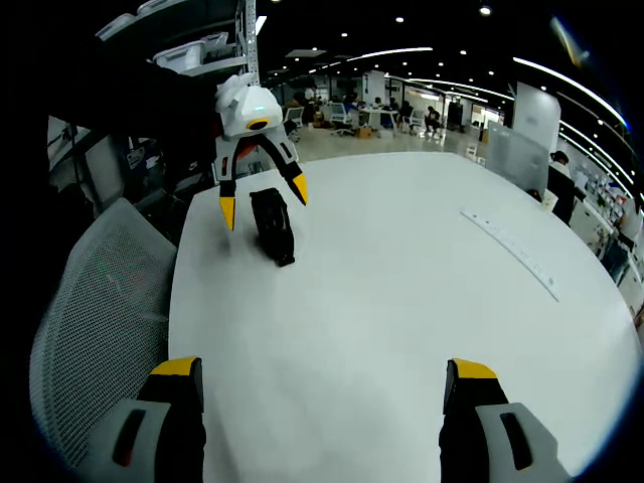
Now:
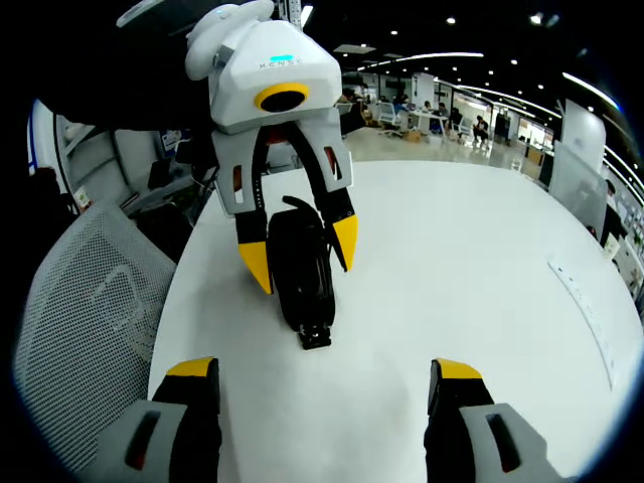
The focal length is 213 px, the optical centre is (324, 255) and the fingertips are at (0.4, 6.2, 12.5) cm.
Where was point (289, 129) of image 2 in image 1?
[259, 138]
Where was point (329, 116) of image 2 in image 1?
[278, 128]
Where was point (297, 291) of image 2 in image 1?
[265, 228]
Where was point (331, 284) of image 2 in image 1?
[290, 226]
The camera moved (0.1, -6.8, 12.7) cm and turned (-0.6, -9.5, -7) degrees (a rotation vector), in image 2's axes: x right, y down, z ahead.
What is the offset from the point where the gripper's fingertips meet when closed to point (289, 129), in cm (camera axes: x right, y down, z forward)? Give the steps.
Match in image 1: (259, 138)
Lens distortion: too large to triangulate
Depth ≈ 14.2 cm
Right of the camera ≈ -2.7 cm
Down from the camera ≈ -9.8 cm
Offset = (right, down, depth) - fingertips = (-2.7, -9.8, 14.2) - (0.4, 6.2, 12.5) = (-3.1, -16.0, 1.7) cm
Would the fingertips close on that exact spot? no
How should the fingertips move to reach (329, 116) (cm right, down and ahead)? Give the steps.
Match in image 1: (278, 128)
Lens distortion: too large to triangulate
Depth ≈ 13.4 cm
Right of the camera ≈ 0.4 cm
Down from the camera ≈ -10.4 cm
Offset = (right, down, depth) - fingertips = (0.4, -10.4, 13.4) - (0.4, 6.2, 12.5) = (0.0, -16.6, 0.9) cm
Would the fingertips close on that exact spot? no
